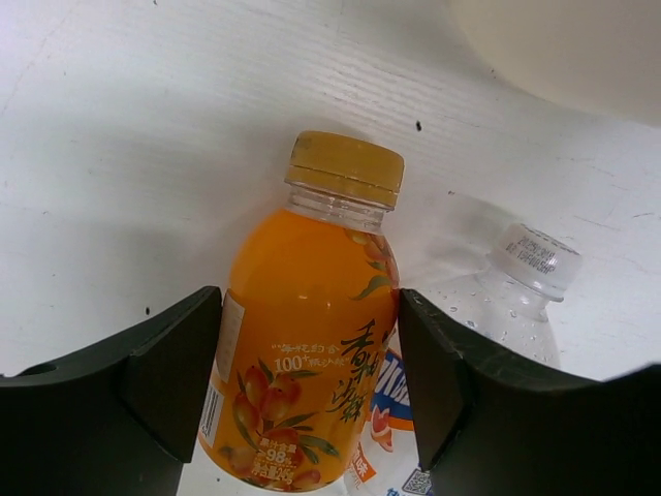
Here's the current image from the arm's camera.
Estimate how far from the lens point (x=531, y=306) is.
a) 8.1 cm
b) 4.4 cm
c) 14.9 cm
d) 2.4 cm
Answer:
c
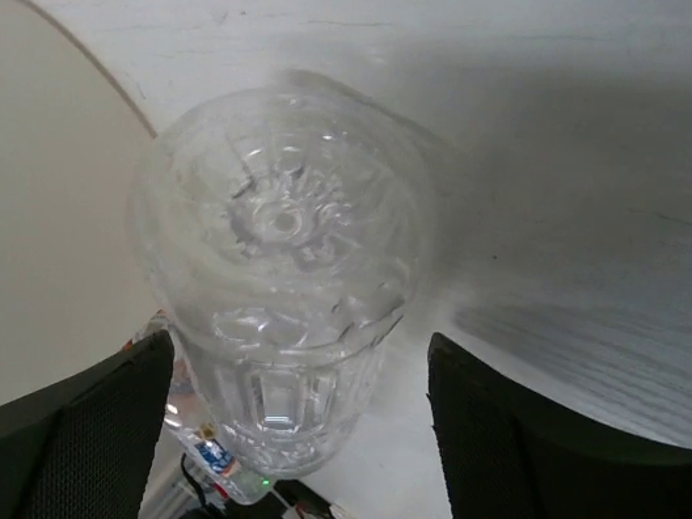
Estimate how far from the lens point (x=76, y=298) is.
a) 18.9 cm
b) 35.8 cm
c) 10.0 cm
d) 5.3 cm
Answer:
a
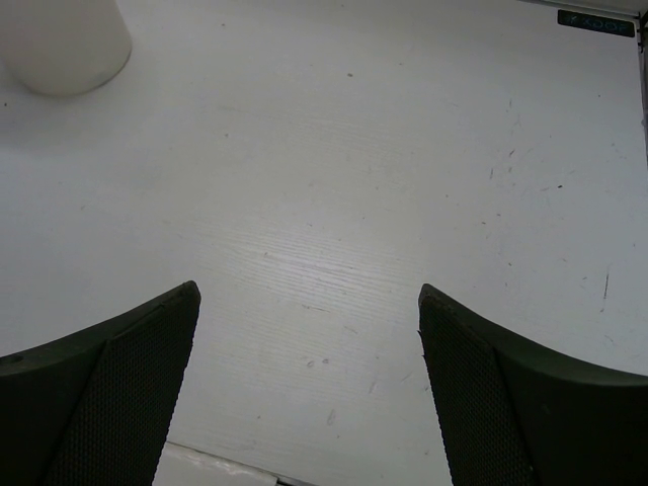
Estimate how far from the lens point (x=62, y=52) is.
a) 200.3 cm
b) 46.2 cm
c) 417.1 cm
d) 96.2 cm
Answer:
b
